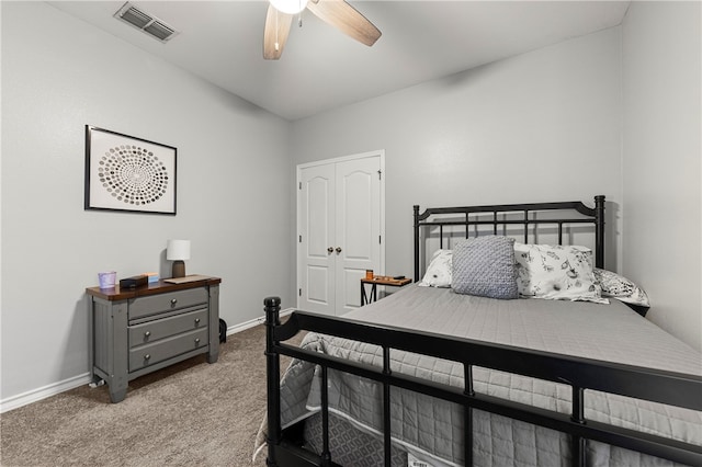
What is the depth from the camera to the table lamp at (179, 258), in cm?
257.7
